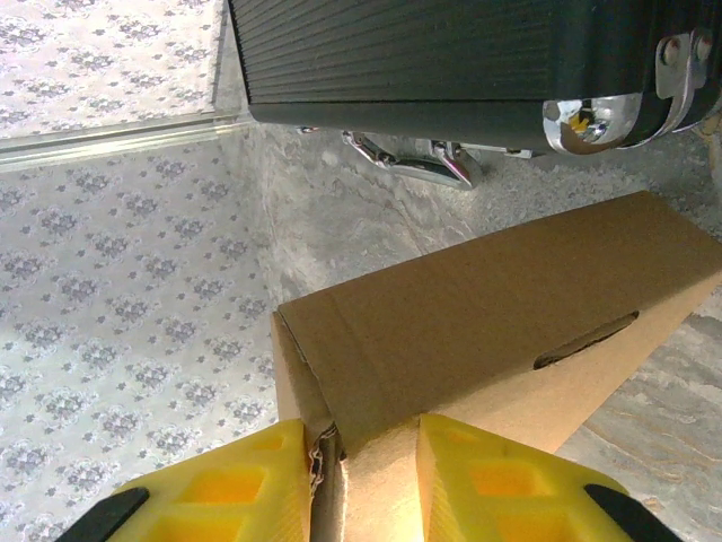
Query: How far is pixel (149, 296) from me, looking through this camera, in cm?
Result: 76
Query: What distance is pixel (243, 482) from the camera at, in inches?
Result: 3
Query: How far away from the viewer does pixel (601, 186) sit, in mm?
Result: 171
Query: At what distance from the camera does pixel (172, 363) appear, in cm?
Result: 75
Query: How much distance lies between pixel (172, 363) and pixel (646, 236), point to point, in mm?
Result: 760
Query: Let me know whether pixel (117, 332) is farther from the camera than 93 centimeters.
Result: no
